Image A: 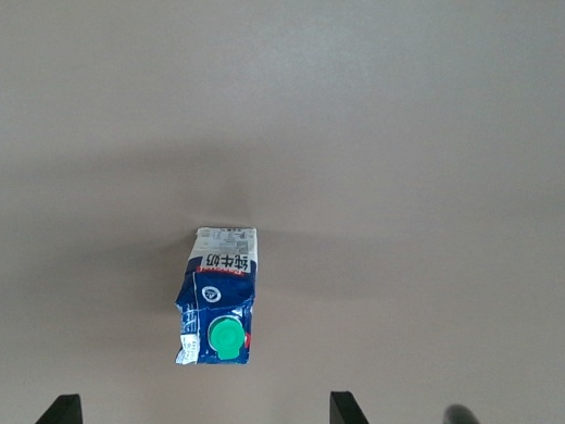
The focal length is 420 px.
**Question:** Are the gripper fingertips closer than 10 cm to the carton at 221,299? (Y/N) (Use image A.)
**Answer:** N

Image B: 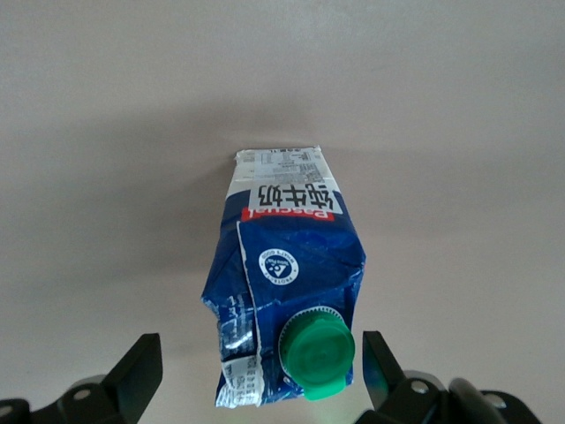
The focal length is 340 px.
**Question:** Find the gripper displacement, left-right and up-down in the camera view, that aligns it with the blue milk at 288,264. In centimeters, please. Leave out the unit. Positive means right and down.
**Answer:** [+1.2, -4.0]

